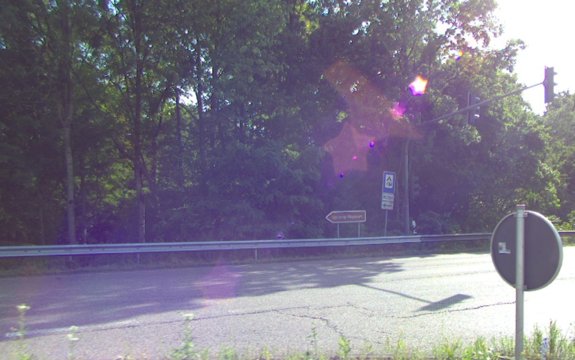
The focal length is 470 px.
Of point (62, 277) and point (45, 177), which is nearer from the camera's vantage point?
point (62, 277)

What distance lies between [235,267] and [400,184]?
1572 centimetres

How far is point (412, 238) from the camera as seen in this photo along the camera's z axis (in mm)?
20423

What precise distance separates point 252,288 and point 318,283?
1613 mm

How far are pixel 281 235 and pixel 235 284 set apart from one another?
24.9 ft

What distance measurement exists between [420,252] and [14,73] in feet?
51.5

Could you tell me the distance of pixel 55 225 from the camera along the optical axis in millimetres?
17724

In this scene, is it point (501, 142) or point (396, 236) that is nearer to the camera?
point (396, 236)

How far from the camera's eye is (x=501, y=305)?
7.20 metres

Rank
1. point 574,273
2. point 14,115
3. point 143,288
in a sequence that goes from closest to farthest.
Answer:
point 143,288 < point 574,273 < point 14,115

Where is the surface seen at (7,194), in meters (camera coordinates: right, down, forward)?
(-9.68, 0.51, 16.90)

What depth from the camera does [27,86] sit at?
1491 centimetres

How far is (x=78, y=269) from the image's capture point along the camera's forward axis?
522 inches

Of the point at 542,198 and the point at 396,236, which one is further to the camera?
the point at 542,198

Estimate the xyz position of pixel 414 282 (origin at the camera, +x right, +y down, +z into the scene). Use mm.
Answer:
(2659, 2051, 9679)

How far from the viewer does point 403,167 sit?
22733 mm

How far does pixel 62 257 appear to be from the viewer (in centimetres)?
1380

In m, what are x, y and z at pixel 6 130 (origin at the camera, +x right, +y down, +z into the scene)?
(-10.07, -1.70, 17.61)

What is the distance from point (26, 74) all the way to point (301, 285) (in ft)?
43.2

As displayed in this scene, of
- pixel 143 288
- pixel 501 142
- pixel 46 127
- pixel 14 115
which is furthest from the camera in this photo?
pixel 501 142

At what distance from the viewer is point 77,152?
18761 millimetres

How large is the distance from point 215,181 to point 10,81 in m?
8.08

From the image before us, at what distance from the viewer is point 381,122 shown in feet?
70.2
